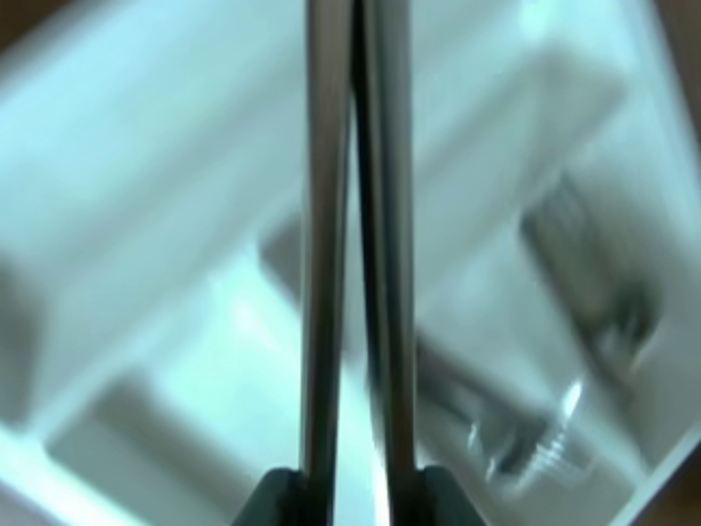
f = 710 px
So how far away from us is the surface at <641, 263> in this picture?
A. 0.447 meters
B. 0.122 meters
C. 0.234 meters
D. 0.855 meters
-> A.
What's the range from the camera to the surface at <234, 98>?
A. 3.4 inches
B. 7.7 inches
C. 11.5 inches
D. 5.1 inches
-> C.
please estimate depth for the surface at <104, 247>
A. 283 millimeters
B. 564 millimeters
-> A.
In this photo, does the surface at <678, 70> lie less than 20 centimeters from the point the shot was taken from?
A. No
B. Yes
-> A.
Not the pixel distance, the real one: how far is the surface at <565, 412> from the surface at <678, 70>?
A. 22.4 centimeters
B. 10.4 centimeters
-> A.
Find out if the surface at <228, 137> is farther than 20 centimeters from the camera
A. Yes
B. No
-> A.
